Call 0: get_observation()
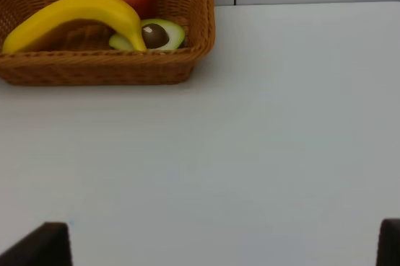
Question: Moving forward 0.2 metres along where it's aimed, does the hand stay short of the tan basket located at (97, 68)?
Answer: yes

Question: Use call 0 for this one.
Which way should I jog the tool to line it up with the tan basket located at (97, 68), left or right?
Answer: left

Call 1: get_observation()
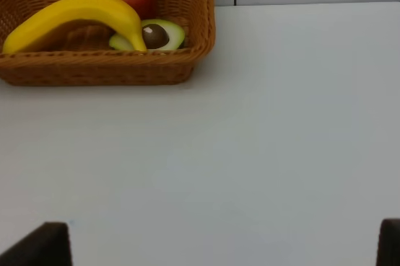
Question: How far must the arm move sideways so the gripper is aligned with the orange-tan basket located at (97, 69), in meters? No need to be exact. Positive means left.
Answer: +0.13

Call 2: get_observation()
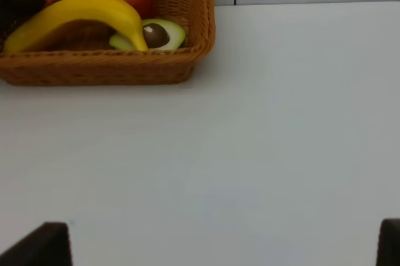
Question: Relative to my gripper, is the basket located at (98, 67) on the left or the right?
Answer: left

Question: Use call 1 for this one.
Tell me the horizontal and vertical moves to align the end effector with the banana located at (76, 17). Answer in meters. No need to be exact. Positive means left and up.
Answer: (+0.16, +0.00)

